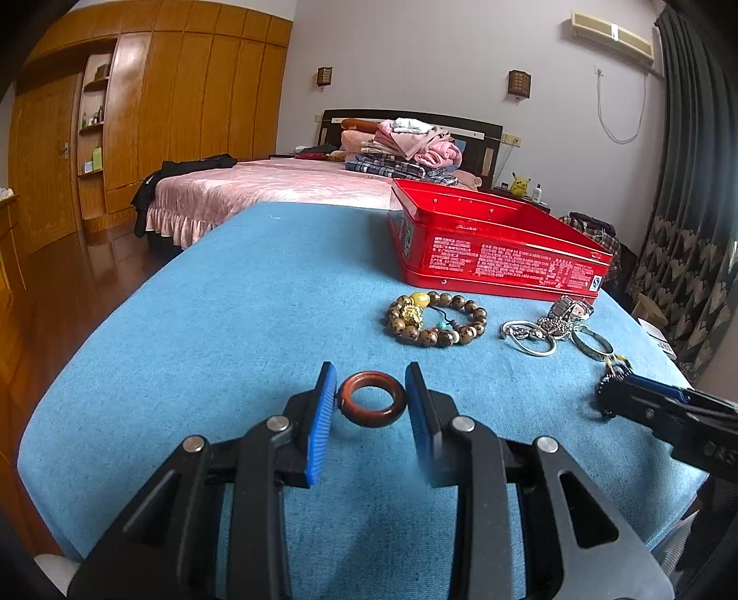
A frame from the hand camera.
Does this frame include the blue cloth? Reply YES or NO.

YES

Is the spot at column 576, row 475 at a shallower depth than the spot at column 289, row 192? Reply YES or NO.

YES

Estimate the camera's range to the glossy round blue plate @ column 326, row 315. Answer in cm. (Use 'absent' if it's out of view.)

absent

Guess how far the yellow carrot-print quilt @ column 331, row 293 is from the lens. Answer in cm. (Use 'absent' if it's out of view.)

absent

